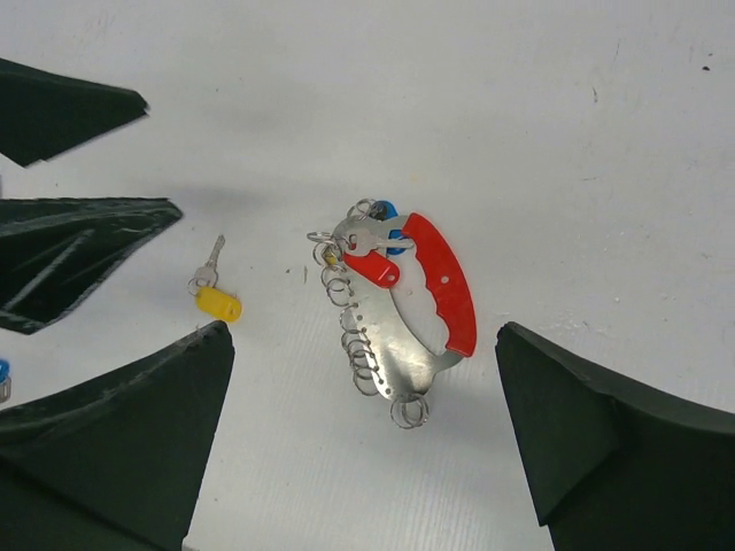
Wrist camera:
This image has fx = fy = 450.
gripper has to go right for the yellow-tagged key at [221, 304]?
no
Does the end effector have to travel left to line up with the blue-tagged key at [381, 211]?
no
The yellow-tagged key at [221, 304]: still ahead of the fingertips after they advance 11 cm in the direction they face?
yes
